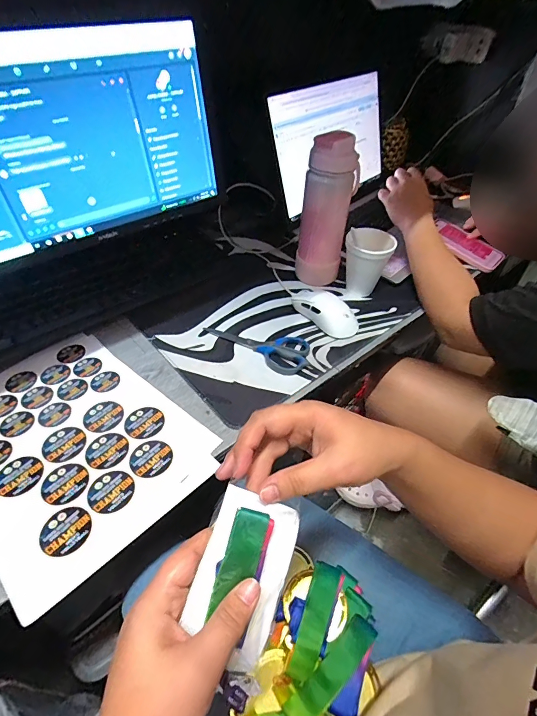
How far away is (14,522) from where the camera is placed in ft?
1.213

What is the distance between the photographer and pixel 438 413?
68.8 cm

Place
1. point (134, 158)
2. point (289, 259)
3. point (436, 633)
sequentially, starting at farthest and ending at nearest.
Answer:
point (289, 259) → point (134, 158) → point (436, 633)

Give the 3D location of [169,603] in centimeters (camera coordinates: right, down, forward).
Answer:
(-5.8, 14.5, 22.4)

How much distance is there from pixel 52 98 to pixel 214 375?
39.3 cm

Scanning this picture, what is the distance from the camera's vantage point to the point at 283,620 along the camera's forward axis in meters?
0.397

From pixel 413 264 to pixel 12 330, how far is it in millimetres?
646

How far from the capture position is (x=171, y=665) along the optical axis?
200 mm

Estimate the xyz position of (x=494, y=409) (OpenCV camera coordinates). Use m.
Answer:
(0.327, 0.075, 0.549)

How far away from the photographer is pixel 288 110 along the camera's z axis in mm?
907

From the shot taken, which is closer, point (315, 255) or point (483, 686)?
point (483, 686)

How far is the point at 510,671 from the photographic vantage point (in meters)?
0.241

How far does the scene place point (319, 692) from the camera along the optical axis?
0.347 metres

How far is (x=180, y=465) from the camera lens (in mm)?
421

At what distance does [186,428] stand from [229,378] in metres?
0.092

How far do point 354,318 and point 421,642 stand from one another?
16.37 inches

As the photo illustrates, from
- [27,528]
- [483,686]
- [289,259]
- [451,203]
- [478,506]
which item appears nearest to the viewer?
[483,686]

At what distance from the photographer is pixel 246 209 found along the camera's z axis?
0.767 meters

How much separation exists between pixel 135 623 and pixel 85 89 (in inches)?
22.64

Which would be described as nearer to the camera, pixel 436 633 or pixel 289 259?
pixel 436 633

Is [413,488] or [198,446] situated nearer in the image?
[413,488]

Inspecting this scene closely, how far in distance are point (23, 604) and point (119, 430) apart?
0.180 meters

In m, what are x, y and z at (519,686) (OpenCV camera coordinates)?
(0.151, 0.197, 0.228)
